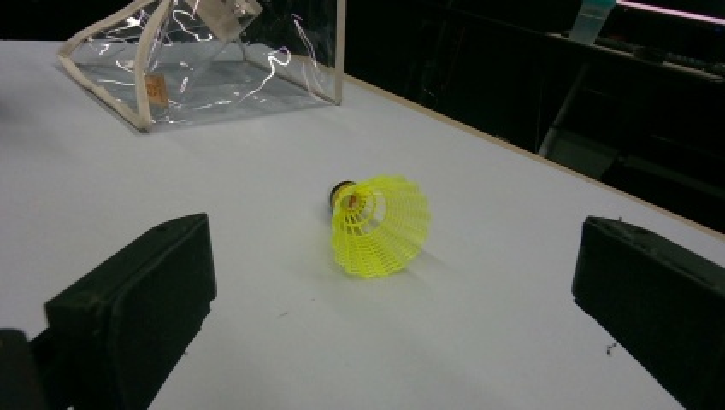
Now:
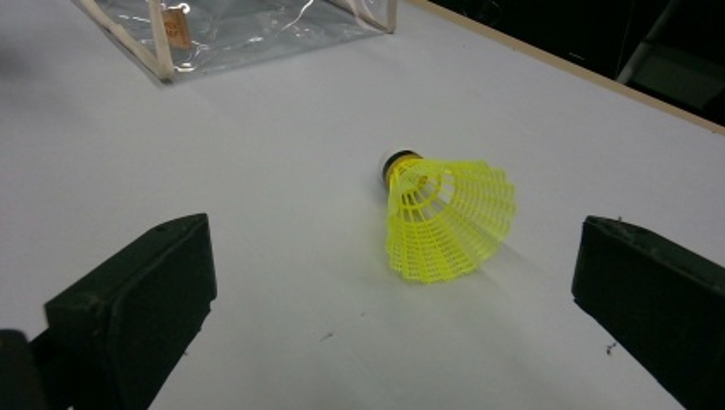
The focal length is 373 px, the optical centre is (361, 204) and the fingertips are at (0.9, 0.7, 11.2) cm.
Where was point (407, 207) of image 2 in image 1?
[350, 224]
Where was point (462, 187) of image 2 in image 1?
[391, 205]
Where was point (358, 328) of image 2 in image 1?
[309, 309]
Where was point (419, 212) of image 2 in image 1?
[360, 228]
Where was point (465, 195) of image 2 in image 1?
[394, 212]
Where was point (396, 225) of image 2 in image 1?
[340, 234]
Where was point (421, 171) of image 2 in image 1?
[359, 195]
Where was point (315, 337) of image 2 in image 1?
[274, 314]
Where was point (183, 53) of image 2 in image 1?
[160, 109]
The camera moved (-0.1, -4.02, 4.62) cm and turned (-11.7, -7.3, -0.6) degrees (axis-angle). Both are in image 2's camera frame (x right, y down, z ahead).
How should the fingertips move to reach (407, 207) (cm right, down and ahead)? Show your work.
In image 1: (350, 224)
Lens distortion: small
Corrected for the turn = (350, 224) rotated by (11.7, 7.3, 0.6) degrees = (398, 147)
Shift in y = 147 − 207 = -60 px
Pixels from centre = 147 − 204 = -57 px
Depth = (focal length × move down − pixels from centre × move ahead) ÷ shift = (373 × (-4.02) − (-57) × 4.62) ÷ (-60) = (-1499.46 − (-263.34)) ÷ (-60) = -1236.12 ÷ (-60) = 20.6 cm
Right of the camera = (x − centre x) × depth ÷ focal length = (407 − 361) × 20.6 ÷ 373 = 2.5 cm
Down from the camera = (y − centre y) × depth ÷ focal length = (207 − 204) × 20.6 ÷ 373 = 0.2 cm
Offset = (right, down, depth) − fingertips = (2.5, 0.2, 20.6) − (0.9, 0.7, 11.2) = (1.6, -0.5, 9.4) cm
Would the fingertips close on that exact spot? no
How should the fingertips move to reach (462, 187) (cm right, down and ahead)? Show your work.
In image 1: (391, 205)
Lens distortion: small
Corrected for the turn = (391, 205) rotated by (11.7, 7.3, 0.6) degrees = (441, 128)
Shift in y = 128 − 187 = -59 px
Pixels from centre = 128 − 204 = -76 px
Depth = (focal length × move down − pixels from centre × move ahead) ÷ shift = (373 × (-4.02) − (-76) × 4.62) ÷ (-59) = (-1499.46 − (-351.12)) ÷ (-59) = -1148.34 ÷ (-59) = 19.5 cm
Right of the camera = (x − centre x) × depth ÷ focal length = (462 − 361) × 19.5 ÷ 373 = 5.3 cm
Down from the camera = (y − centre y) × depth ÷ focal length = (187 − 204) × 19.5 ÷ 373 = -0.9 cm
Offset = (right, down, depth) − fingertips = (5.3, -0.9, 19.5) − (0.9, 0.7, 11.2) = (4.4, -1.6, 8.3) cm
Would the fingertips close on that exact spot? no
